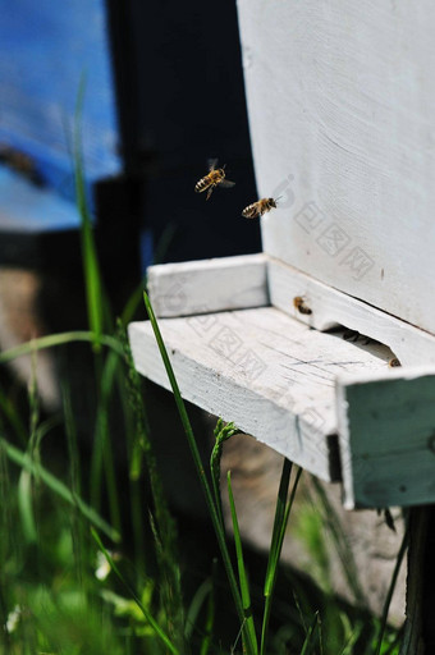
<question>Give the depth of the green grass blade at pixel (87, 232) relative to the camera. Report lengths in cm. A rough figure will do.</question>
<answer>Around 76 cm.</answer>
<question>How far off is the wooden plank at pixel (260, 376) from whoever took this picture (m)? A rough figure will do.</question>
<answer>The depth is 0.61 m.</answer>
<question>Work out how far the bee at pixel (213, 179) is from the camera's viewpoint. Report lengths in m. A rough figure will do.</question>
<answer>Roughly 0.74 m.</answer>
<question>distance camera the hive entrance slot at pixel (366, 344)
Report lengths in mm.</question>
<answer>655 mm, roughly.</answer>
